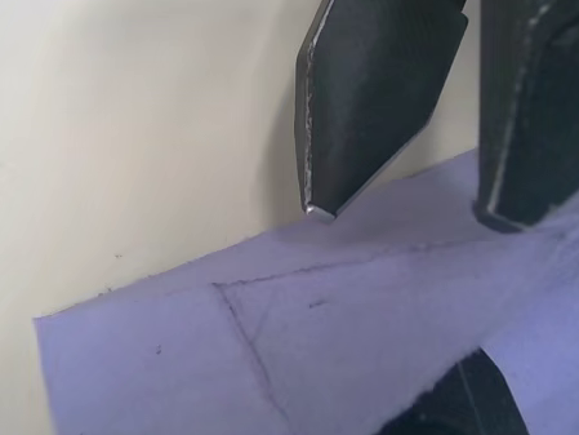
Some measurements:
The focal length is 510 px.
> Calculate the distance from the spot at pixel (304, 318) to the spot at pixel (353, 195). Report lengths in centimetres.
Approx. 2.7 centimetres
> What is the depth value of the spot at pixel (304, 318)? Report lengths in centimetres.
Approx. 7.0 centimetres
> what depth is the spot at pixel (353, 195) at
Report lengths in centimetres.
Approx. 8.9 centimetres
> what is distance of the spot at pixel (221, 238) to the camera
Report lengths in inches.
Approx. 4.3 inches
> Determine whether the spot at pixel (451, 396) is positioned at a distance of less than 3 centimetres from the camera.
No
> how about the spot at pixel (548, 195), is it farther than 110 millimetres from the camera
No
